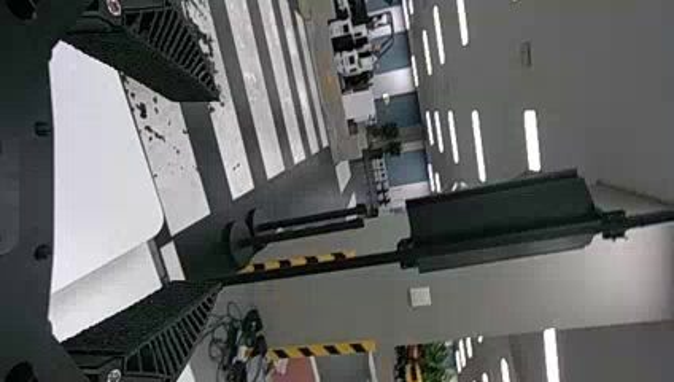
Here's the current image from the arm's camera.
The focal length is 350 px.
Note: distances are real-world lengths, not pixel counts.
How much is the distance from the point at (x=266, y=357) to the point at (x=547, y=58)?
3.49 m
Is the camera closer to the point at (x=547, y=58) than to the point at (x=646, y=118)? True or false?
False
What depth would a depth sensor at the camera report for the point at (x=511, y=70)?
4.07 m
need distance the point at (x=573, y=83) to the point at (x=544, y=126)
0.70 m
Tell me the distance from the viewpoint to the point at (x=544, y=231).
1.29 m
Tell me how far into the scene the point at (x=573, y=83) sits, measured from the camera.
2.80 m
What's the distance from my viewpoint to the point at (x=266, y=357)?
2.42 m
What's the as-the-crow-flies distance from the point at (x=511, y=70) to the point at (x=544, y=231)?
3.42 m
